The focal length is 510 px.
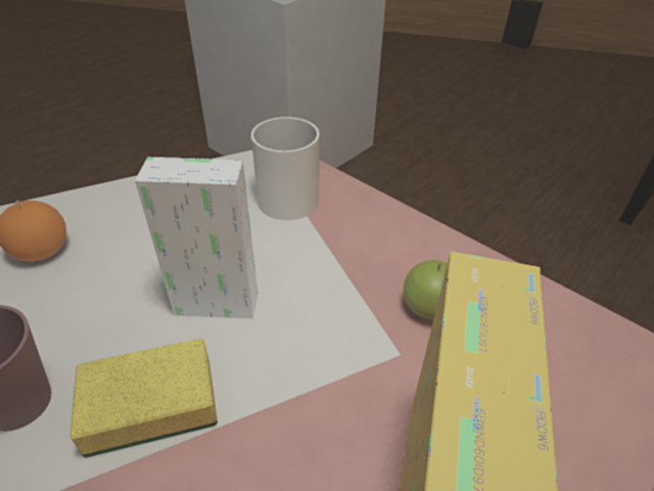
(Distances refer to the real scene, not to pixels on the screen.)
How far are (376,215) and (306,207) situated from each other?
0.096 metres

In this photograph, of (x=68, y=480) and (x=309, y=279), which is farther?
(x=309, y=279)

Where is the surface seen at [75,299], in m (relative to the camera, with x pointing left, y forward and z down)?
(0.279, 0.560, 0.059)

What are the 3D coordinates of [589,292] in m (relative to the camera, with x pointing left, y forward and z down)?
(-0.862, 1.663, 0.153)

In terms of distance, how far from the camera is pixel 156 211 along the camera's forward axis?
447 mm

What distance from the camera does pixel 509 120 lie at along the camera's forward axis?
250.8 cm

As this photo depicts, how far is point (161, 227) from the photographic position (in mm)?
460

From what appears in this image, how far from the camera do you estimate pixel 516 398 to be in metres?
0.250

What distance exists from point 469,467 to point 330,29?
1731 millimetres

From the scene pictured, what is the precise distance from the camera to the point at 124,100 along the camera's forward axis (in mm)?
2595

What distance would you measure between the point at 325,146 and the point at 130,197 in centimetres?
140.5

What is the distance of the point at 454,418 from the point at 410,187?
6.180 ft

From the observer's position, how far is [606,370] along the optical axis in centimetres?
50.3

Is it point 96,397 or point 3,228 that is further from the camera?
point 3,228

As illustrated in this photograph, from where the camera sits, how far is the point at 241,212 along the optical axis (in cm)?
45.4

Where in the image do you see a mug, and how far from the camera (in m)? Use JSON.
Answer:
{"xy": [286, 170], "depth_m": 0.613}

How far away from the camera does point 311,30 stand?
1669 millimetres

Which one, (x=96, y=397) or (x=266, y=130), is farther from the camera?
(x=266, y=130)

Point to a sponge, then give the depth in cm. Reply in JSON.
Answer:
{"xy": [142, 398], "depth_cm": 43.1}

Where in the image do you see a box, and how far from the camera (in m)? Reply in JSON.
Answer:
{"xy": [200, 234], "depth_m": 0.464}
